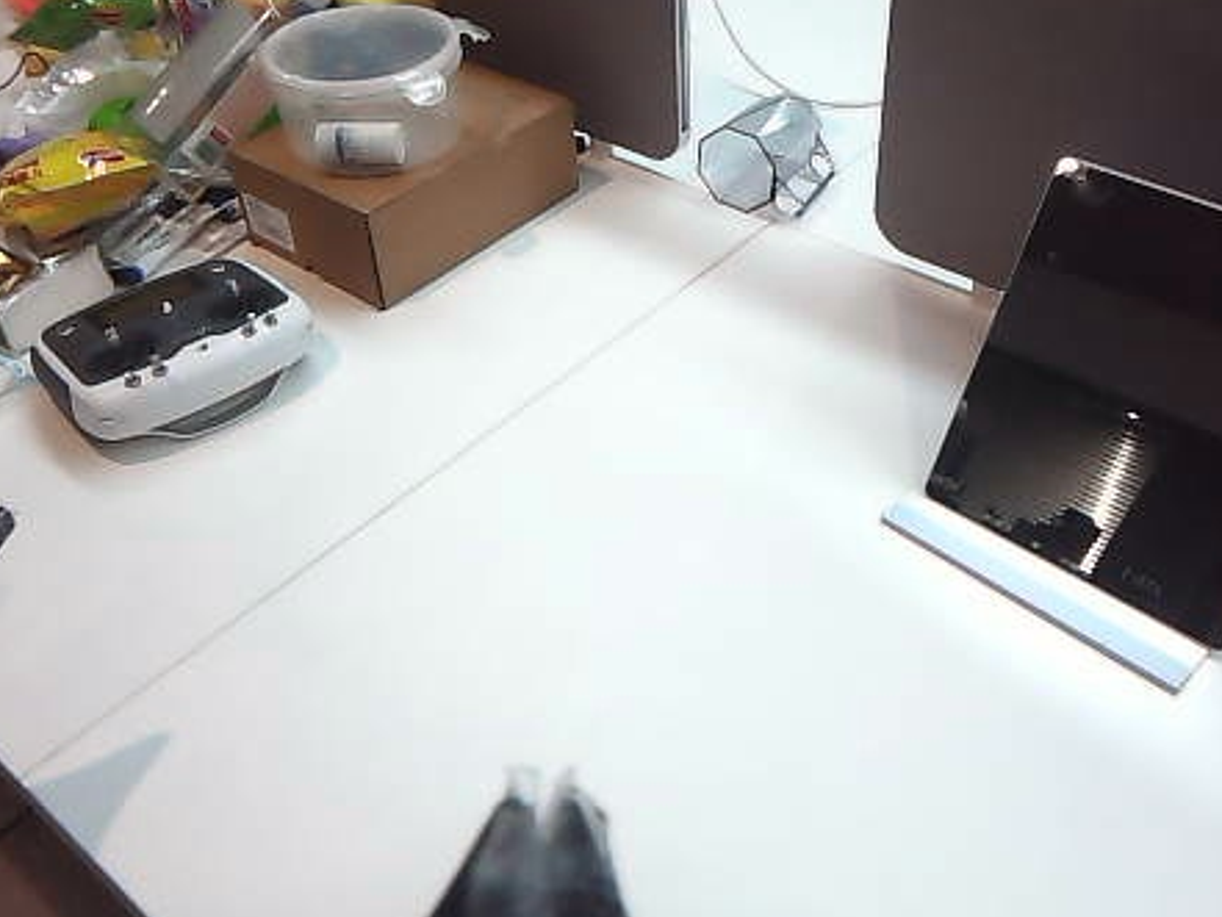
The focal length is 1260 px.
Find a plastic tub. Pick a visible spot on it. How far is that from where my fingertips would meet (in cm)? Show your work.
Where the fingertips would meet: pixel (532, 827), depth ≈ 9.6 cm
Plastic tub: pixel (361, 76), depth ≈ 100.2 cm
Ahead = object depth − fingertip depth = 100.2 − 9.6 = 90.6 cm
Right of the fingertips ≈ -22.1 cm
Down from the fingertips ≈ -24.4 cm
Total distance = √(ahead² + right² + down²) = √(90.6² + (-22.1)² + (-24.4)²) = 96.4 cm
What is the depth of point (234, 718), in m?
0.698
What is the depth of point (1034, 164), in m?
0.877
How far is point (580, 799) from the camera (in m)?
0.651
